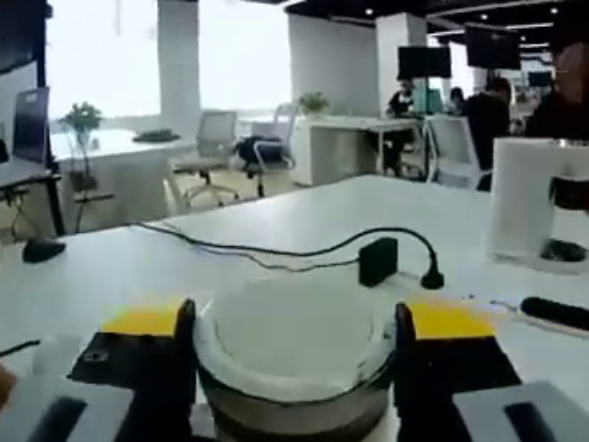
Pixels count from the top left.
**Which of the brown-banded cup lid at (294, 361) and the spot at (421, 184) is the camera farther from?
A) the brown-banded cup lid at (294, 361) B) the spot at (421, 184)**
B) the spot at (421, 184)

**Distance of the spot at (421, 184) relative to the brown-banded cup lid at (294, 361)?
A) 761 millimetres B) 1894 millimetres C) 1201 millimetres**
C) 1201 millimetres

**Which lies at a shorter distance from the camera: the spot at (130, 98) or the spot at (30, 243)?
A) the spot at (30, 243) B) the spot at (130, 98)**
A) the spot at (30, 243)

**Depth of the spot at (483, 205) from the viewer?
A) 1766 millimetres B) 922 millimetres C) 3380 millimetres D) 6469 millimetres**
B) 922 millimetres

**From the camera, how far is the spot at (430, 241)?
A) 1504 millimetres B) 355 millimetres C) 730 millimetres**
C) 730 millimetres

**Which object has the greater depth, the spot at (122, 98) or the spot at (324, 218)?
A) the spot at (122, 98) B) the spot at (324, 218)**
A) the spot at (122, 98)

**What is the Euclidean distance between the spot at (483, 205) and the spot at (324, 218)?
A) 304 millimetres B) 211 millimetres C) 437 millimetres D) 147 millimetres**
C) 437 millimetres

**What's the length of the vector from the spot at (430, 241) to the spot at (130, 98)?
A) 4752 millimetres B) 1363 millimetres C) 2067 millimetres D) 3134 millimetres**
A) 4752 millimetres

